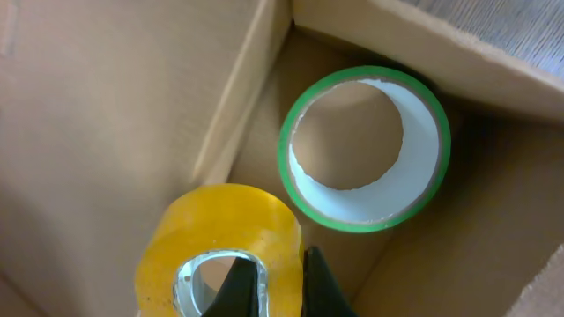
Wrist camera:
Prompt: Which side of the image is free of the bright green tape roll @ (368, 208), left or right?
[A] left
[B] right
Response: [A] left

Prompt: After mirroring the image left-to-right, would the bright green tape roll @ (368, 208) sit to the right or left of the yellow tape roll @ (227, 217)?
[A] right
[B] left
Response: [B] left

